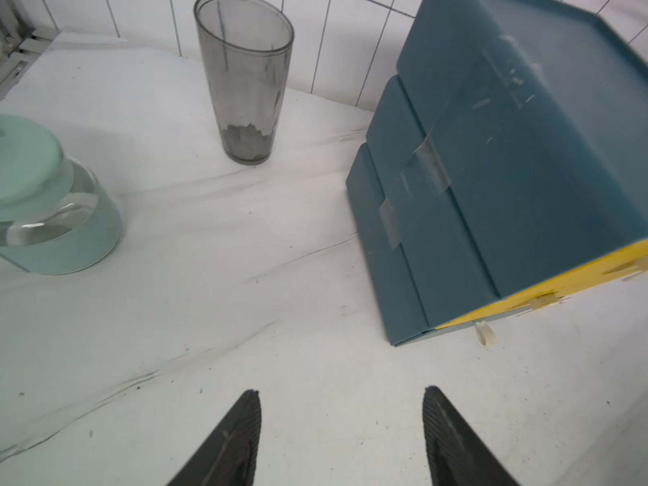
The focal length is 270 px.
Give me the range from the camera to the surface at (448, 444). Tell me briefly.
6.9 centimetres from the camera.

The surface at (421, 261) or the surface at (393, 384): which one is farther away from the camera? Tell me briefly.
The surface at (393, 384).

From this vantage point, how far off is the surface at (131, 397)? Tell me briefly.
21.6 centimetres, roughly.

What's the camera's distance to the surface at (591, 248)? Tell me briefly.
Estimated at 11.2 centimetres.

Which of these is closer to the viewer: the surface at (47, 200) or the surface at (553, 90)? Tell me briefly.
Looks like the surface at (553, 90).

